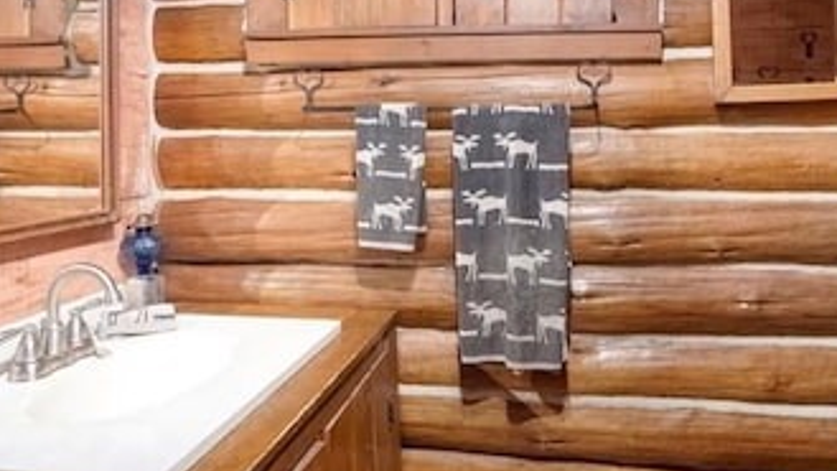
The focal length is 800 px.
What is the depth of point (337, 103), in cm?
204.6
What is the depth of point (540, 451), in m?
2.002
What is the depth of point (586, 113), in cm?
196.6
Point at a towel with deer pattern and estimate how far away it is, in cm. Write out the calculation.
Location: (512, 235)
Opposite edges: (510, 108), (515, 367)
Apparent size = sqrt((515 - 510)**2 + (367 - 108)**2) = 259 px
Physical size ~ 62.3 cm
Depth = focal length * physical size / apparent size = 800 * 62.3 / 259 = 192.4 cm
